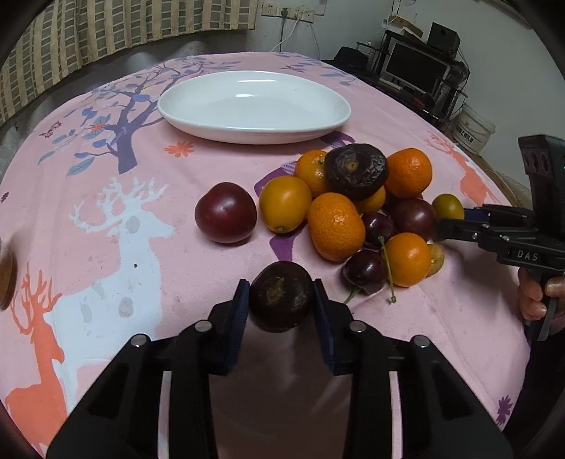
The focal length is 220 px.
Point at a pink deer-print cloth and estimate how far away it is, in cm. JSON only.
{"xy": [101, 191], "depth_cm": 15.4}
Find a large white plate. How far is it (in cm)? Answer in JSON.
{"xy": [254, 107], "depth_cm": 26.3}
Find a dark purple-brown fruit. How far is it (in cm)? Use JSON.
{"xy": [226, 212], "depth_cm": 12.5}
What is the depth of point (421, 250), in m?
0.120
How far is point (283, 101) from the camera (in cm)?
29.1
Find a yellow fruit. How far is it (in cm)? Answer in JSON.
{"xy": [285, 200], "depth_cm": 13.6}
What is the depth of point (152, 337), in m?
0.100
